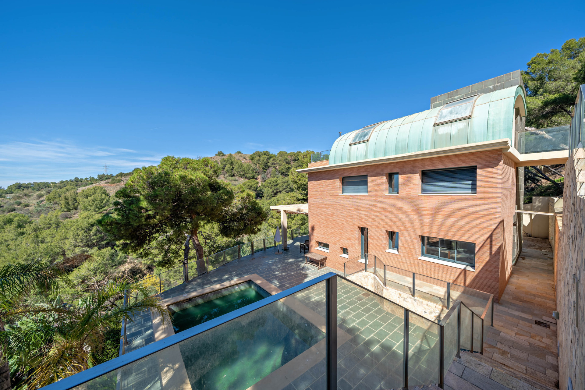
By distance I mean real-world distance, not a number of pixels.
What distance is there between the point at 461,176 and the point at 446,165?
600 millimetres

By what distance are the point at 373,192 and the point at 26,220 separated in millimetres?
45516

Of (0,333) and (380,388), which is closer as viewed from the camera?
(380,388)

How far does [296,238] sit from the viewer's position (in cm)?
1862

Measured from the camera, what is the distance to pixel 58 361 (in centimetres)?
372

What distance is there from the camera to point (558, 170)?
57.8 feet

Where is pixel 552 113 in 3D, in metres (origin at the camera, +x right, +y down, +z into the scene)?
(16.55, -5.19, 14.08)

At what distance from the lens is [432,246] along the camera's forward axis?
8.60m

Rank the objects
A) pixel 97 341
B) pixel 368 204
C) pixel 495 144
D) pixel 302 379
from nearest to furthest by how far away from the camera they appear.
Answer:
pixel 302 379 < pixel 97 341 < pixel 495 144 < pixel 368 204

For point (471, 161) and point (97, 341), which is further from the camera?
point (471, 161)

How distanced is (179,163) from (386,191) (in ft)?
35.1

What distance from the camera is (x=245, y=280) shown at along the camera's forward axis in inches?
403

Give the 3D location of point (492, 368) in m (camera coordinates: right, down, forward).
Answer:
(3.15, 2.74, 3.49)

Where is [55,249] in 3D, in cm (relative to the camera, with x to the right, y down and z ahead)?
(-2275, 528, 2122)

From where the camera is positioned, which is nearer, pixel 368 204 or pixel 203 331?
pixel 203 331

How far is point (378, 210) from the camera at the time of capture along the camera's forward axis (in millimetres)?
9953

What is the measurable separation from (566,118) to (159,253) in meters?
27.1

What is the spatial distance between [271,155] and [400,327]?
62.0 metres

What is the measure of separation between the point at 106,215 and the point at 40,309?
658 cm

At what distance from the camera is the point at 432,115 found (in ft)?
29.6

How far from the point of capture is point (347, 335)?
2184 millimetres

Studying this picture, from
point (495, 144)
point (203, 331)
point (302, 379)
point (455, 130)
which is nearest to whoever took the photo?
point (203, 331)

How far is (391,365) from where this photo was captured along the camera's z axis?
2.73 meters
